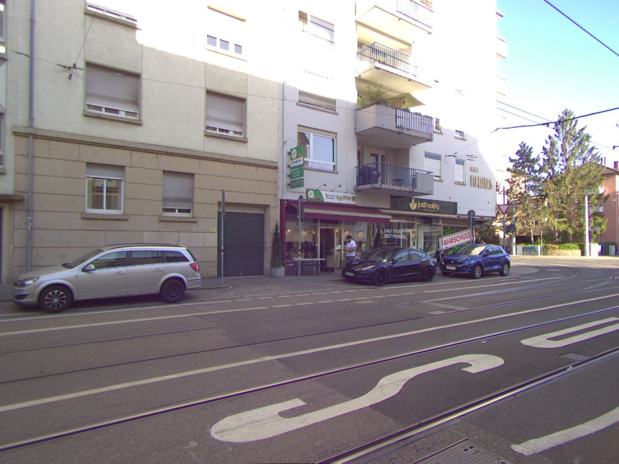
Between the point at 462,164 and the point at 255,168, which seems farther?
the point at 462,164

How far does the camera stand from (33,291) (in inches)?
328

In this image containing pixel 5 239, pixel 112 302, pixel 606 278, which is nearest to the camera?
pixel 112 302

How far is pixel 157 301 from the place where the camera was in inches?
389

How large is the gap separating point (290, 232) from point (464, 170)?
1351 cm

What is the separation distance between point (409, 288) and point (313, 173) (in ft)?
24.7

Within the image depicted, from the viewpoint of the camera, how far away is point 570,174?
64.0 meters

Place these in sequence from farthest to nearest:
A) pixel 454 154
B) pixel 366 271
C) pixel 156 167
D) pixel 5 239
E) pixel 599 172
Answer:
pixel 599 172, pixel 454 154, pixel 366 271, pixel 156 167, pixel 5 239

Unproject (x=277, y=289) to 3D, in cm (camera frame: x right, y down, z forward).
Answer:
(-104, 180, 1239)

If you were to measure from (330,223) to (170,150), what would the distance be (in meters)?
11.3

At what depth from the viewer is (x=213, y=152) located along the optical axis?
14772mm

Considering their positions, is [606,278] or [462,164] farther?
[462,164]

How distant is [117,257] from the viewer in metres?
10.6

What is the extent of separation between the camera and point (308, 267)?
1812 centimetres

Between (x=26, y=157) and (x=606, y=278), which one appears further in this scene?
(x=606, y=278)

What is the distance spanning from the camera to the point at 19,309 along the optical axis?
27.6ft

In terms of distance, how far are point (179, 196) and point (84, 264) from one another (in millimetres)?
5811

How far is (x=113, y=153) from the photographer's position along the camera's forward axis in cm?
1278

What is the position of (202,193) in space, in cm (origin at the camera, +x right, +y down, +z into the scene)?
(-416, -141, 1462)

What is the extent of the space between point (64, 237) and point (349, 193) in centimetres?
1233

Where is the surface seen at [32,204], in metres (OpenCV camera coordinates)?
(-8.56, -0.82, 11.43)

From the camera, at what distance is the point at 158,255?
400 inches

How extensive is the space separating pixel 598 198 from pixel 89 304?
238 feet
